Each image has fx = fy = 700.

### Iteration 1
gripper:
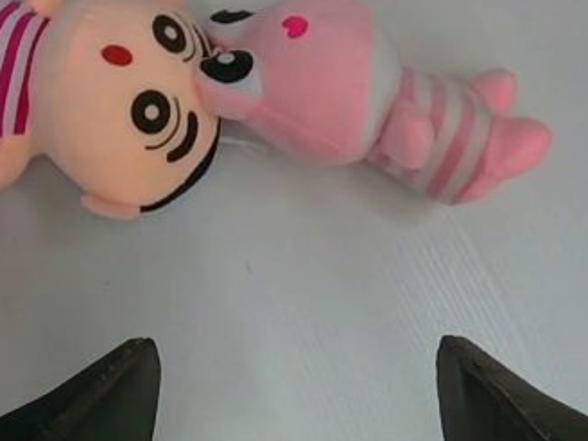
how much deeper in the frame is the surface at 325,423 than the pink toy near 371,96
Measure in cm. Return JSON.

{"result_cm": 5.7}

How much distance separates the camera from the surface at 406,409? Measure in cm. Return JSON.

{"result_cm": 44.0}

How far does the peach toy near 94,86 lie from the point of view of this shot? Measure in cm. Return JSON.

{"result_cm": 35.4}


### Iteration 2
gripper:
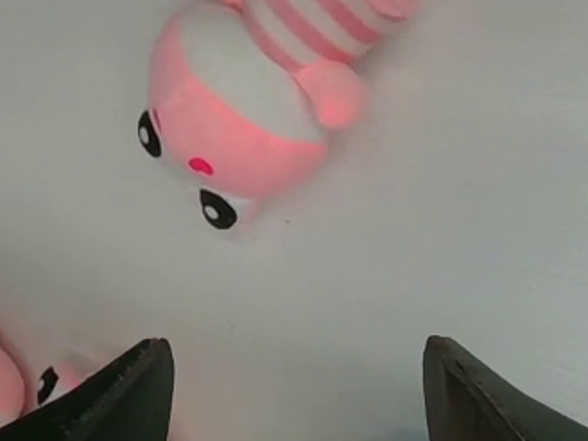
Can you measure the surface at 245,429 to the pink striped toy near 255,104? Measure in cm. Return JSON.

{"result_cm": 23.9}


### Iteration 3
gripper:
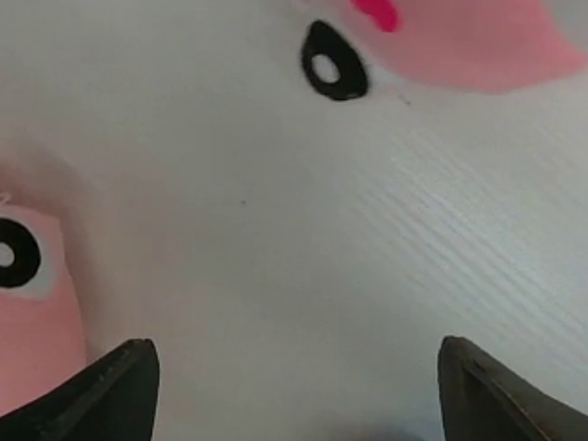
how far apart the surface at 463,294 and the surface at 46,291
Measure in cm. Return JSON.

{"result_cm": 17.9}

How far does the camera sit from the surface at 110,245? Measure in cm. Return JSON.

{"result_cm": 34.8}

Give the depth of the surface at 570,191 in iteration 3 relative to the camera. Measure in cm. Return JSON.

{"result_cm": 27.0}

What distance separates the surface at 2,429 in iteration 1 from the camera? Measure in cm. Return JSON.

{"result_cm": 9.3}

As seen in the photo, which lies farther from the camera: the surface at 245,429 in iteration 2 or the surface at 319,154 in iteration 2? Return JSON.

{"result": "surface at 245,429 in iteration 2"}

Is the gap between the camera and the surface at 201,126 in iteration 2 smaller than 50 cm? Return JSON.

{"result": true}

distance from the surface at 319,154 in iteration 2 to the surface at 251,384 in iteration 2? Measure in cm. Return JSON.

{"result_cm": 17.9}

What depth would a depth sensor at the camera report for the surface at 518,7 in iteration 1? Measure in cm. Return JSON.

{"result_cm": 50.8}

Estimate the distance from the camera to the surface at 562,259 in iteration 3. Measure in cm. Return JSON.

{"result_cm": 28.1}

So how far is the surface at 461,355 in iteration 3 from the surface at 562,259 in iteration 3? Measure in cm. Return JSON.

{"result_cm": 16.9}

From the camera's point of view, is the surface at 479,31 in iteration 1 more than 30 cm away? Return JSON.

{"result": true}

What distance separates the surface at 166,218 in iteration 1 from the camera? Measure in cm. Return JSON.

{"result_cm": 43.8}

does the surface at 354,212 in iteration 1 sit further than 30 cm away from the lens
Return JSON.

{"result": true}

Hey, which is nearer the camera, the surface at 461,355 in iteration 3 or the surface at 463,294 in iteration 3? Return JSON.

{"result": "surface at 461,355 in iteration 3"}

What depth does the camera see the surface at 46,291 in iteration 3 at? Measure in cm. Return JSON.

{"result_cm": 29.7}

